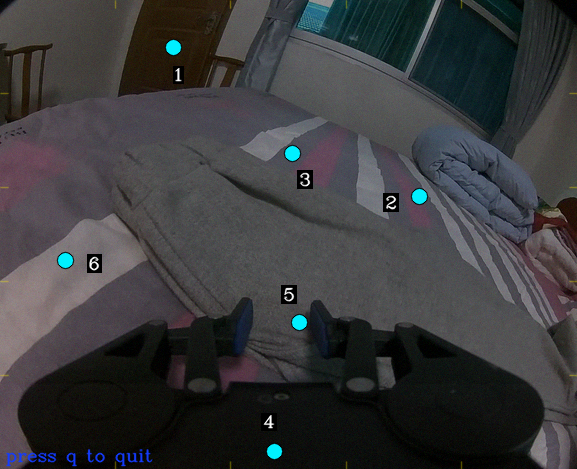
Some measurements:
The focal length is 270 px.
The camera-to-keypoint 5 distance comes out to 5.6 in.
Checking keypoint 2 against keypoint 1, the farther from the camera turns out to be keypoint 1.
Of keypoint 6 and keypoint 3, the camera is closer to keypoint 6.
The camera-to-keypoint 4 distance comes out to 1.7 in.
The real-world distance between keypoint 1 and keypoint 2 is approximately 71.6 in.
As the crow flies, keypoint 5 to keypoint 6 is 5.8 in.
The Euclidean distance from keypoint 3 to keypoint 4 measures 18.1 in.
